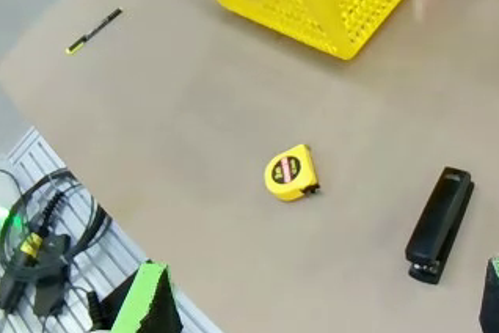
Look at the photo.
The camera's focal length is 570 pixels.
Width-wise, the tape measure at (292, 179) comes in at 59 mm.
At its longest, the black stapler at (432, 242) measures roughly 117 mm.
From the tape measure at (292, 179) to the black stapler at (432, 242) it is 190 mm.
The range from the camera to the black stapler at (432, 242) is 539 mm.
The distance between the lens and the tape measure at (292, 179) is 656 mm.
